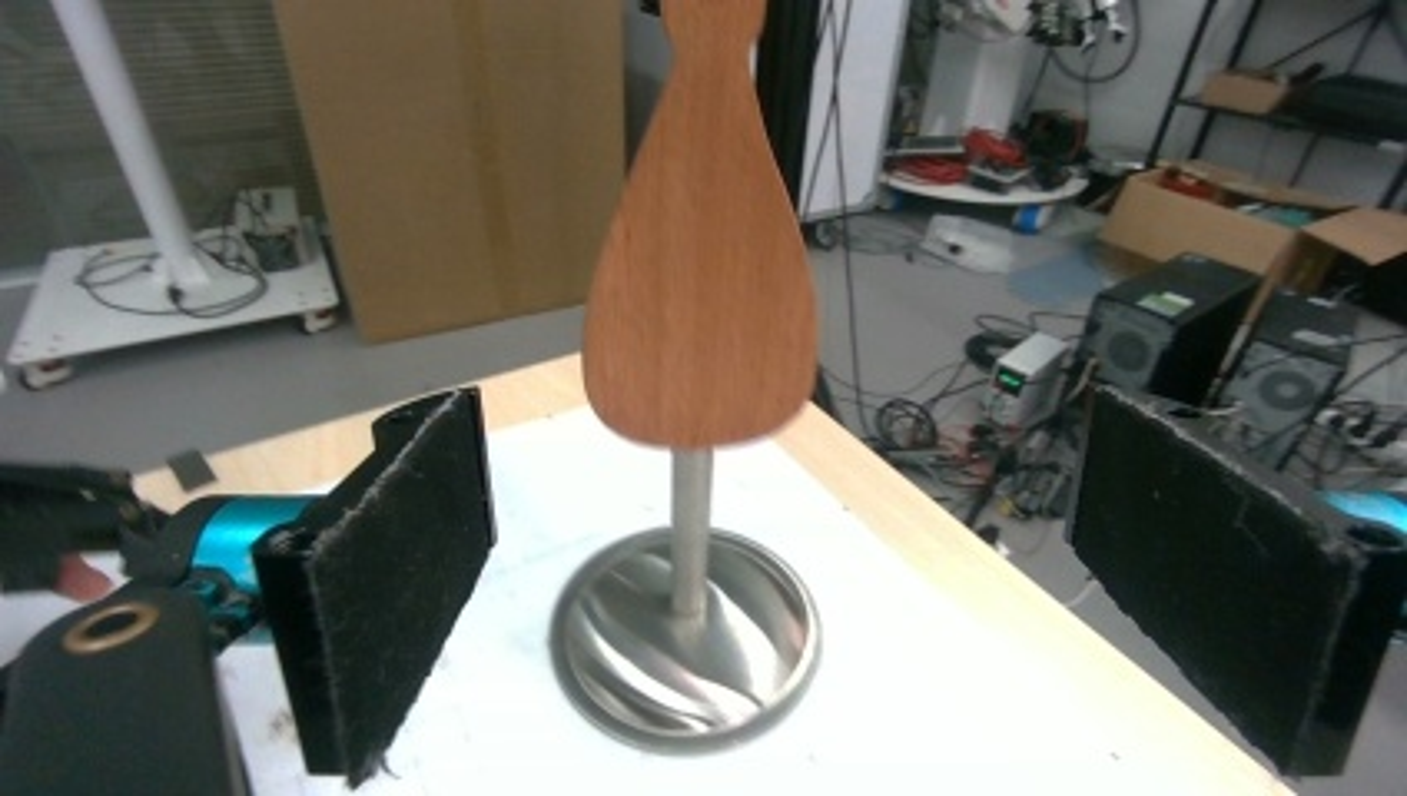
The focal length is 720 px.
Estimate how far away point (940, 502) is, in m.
1.44
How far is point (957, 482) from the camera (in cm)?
147.7
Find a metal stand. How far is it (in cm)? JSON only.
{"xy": [685, 628], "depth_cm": 38.7}
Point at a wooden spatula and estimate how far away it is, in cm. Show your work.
Pixel: (701, 306)
Endpoints: (612, 225), (794, 225)
Apparent span = 794 - 612 = 182 px
True span ≈ 5.2 cm
Distance from the camera = focal length · true span / apparent span = 720 · 5.2 / 182 = 20.6 cm
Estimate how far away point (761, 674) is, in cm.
37.0
